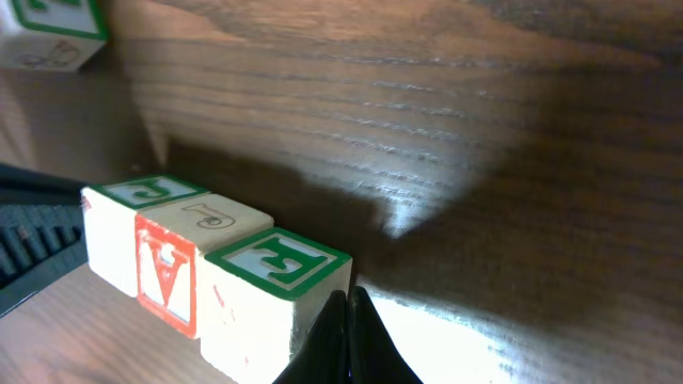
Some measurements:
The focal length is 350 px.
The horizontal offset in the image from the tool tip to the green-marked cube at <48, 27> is 10.3 cm left.
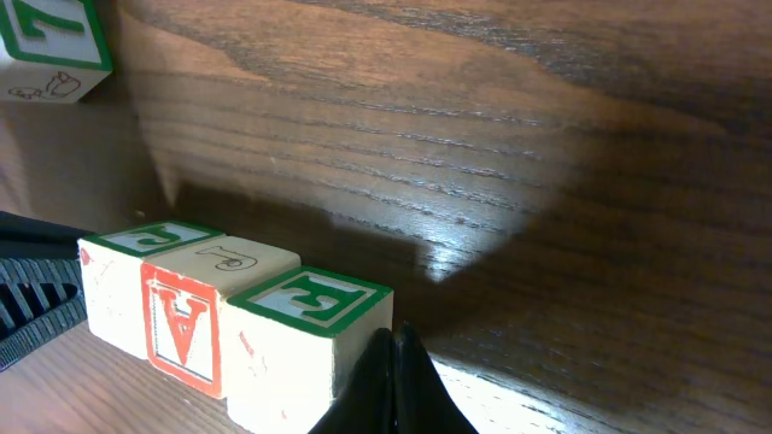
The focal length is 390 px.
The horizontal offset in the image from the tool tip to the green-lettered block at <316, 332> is 1.3 cm left.
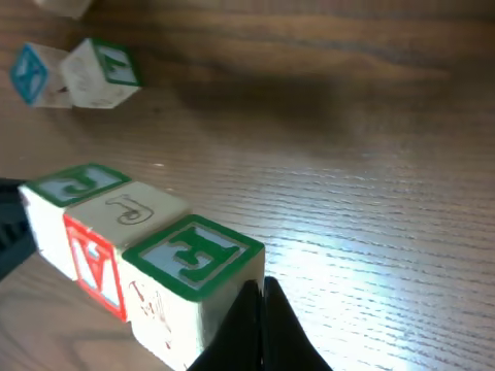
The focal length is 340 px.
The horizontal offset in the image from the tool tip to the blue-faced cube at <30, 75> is 14.3 cm left.
